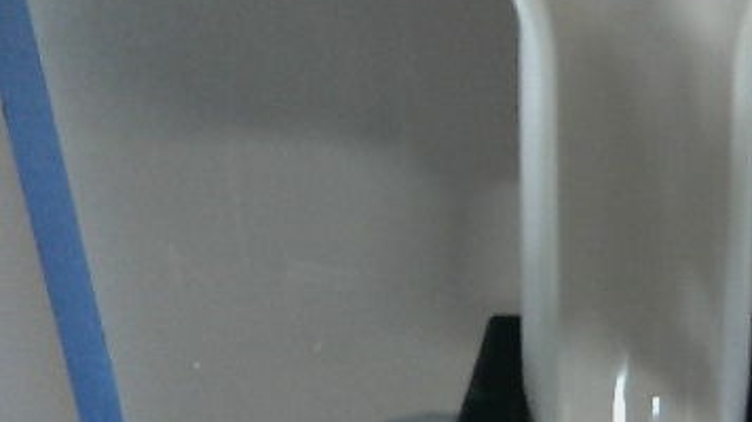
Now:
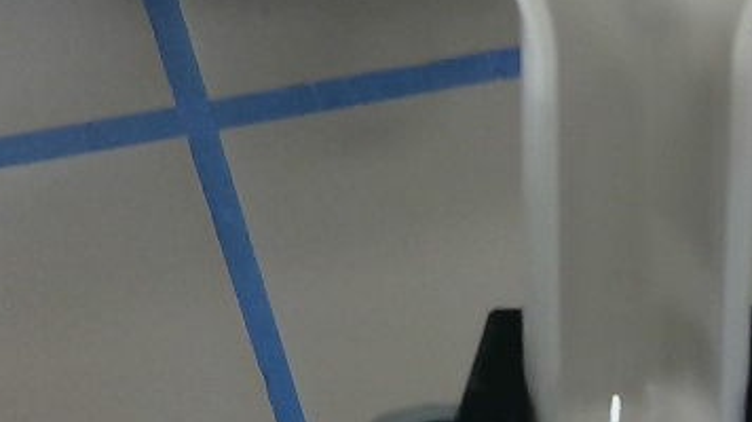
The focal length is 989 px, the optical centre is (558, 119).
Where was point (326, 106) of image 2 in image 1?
out of view
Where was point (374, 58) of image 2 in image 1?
out of view
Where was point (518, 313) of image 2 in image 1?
on the gripper
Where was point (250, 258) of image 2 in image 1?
out of view
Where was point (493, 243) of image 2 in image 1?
out of view
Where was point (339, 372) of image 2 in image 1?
out of view
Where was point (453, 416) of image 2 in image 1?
on the gripper
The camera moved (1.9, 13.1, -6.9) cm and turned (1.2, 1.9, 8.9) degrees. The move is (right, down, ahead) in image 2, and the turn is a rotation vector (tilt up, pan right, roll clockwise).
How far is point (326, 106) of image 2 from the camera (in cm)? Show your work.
Same point in image 1: out of view, so can't triangulate
Depth by eye: about 30.9 cm
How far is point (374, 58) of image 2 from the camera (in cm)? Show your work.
Same point in image 1: out of view, so can't triangulate
Depth by eye: about 30.6 cm
